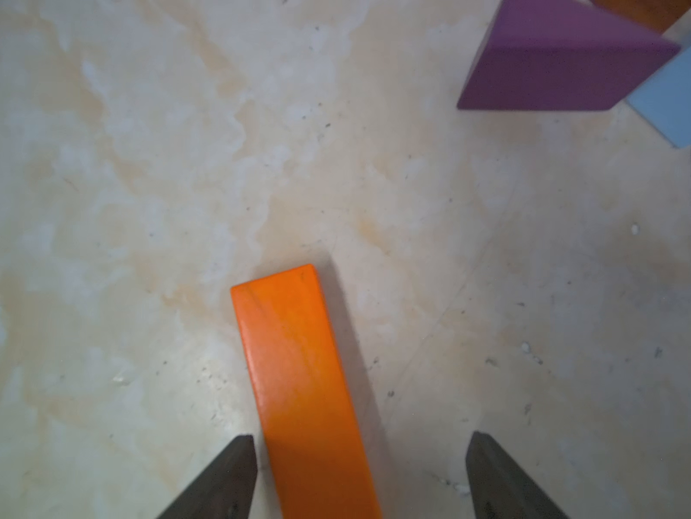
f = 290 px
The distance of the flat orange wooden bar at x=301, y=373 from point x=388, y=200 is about 67mm.
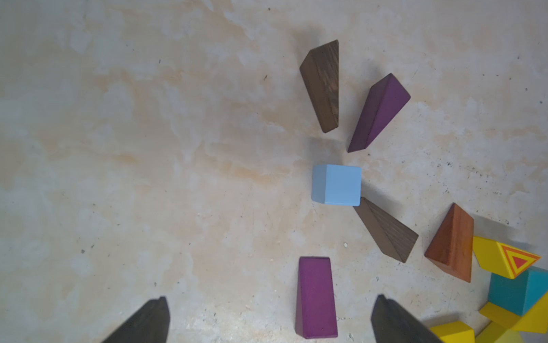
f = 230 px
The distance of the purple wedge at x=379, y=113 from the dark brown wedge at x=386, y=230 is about 89mm.
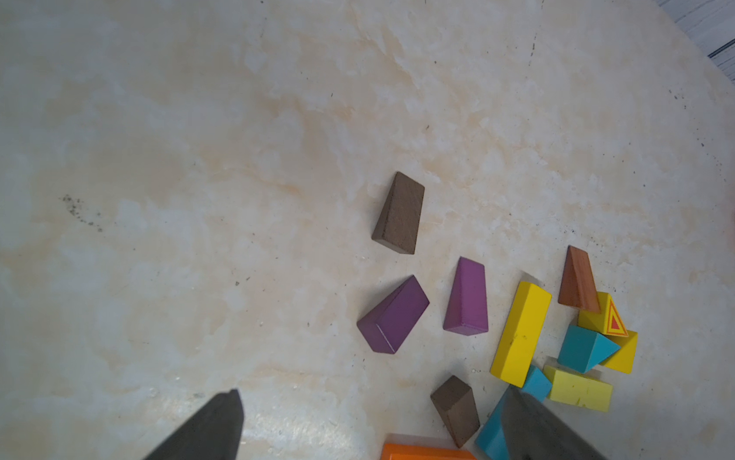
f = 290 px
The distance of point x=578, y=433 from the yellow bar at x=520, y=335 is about 149mm.
